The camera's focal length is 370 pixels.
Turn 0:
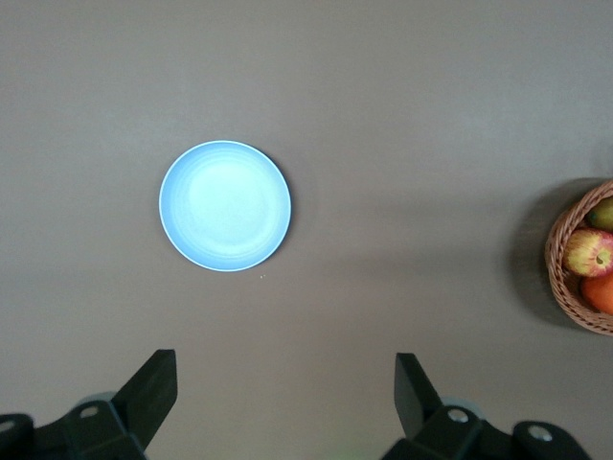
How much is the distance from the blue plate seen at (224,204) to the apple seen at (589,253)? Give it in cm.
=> about 53.1 cm
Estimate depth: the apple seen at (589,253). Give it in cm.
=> about 51.5 cm
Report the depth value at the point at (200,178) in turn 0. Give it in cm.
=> about 56.6 cm
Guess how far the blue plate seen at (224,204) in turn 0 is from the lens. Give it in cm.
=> about 57.3 cm
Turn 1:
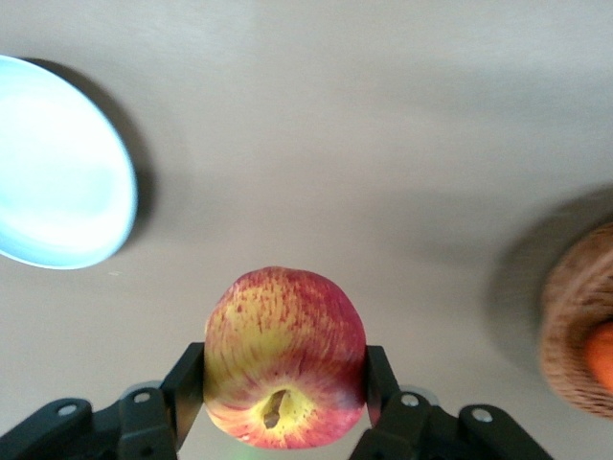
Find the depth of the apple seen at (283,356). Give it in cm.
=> about 12.8 cm
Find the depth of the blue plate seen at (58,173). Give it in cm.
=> about 34.7 cm
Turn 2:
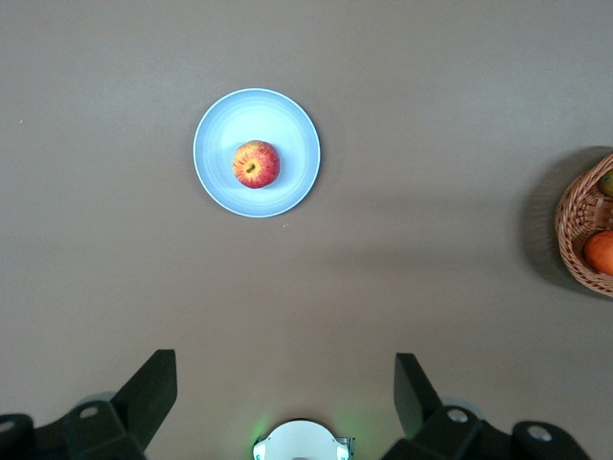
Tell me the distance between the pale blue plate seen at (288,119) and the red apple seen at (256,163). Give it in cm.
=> about 9.4 cm
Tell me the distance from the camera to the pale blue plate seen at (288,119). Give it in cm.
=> about 58.1 cm
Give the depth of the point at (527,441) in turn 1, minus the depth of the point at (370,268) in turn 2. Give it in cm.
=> -55.6 cm
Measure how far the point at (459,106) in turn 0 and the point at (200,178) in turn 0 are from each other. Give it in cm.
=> about 40.5 cm
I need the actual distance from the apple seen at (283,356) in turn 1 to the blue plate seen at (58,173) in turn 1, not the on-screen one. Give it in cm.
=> about 33.0 cm
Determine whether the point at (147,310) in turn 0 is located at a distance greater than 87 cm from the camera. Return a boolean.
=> false
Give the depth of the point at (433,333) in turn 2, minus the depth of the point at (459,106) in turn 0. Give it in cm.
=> 12.7 cm
